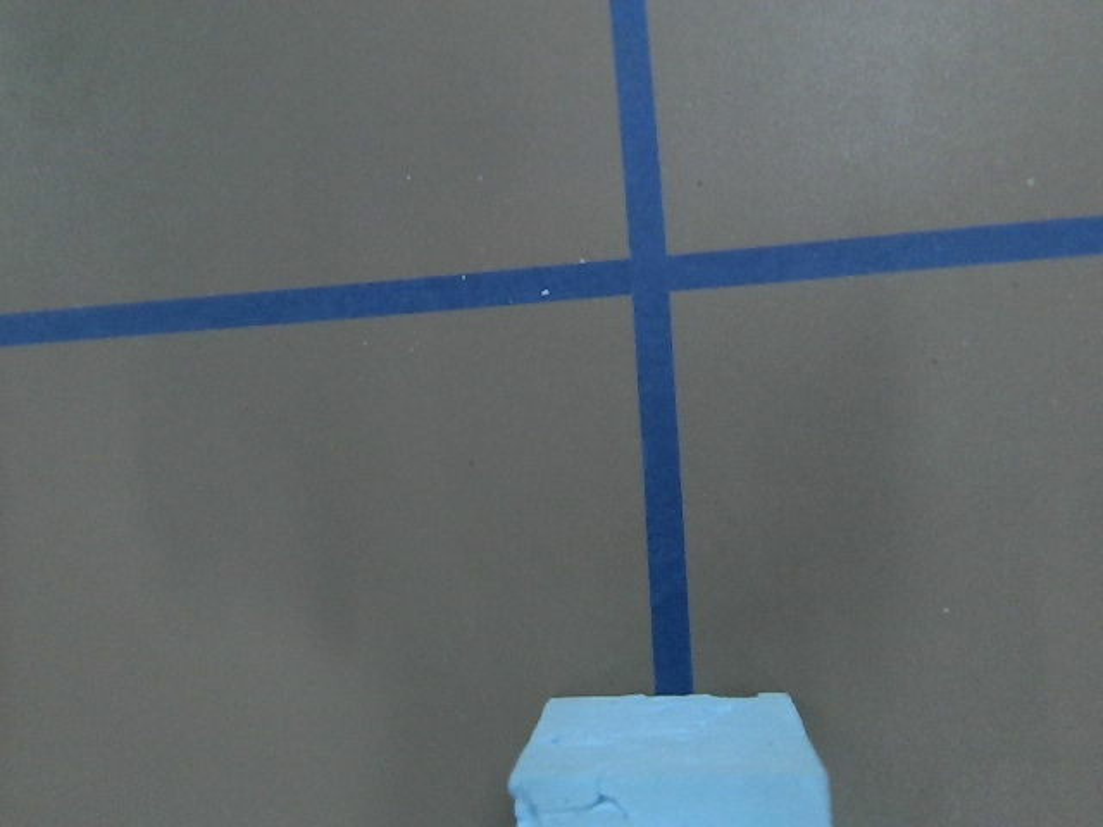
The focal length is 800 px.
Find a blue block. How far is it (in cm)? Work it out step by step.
Position in the image: (691, 758)
Endpoints: (519, 760), (819, 760)
Size in pixels = 819 − 519 = 300 px
Actual size ≈ 5.8 cm
Distance from the camera = focal length × actual size ÷ size in pixels = 800 × 5.8 ÷ 300 = 15.5 cm
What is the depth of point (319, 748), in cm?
21.8
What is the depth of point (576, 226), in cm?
21.9
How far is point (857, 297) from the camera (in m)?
0.208
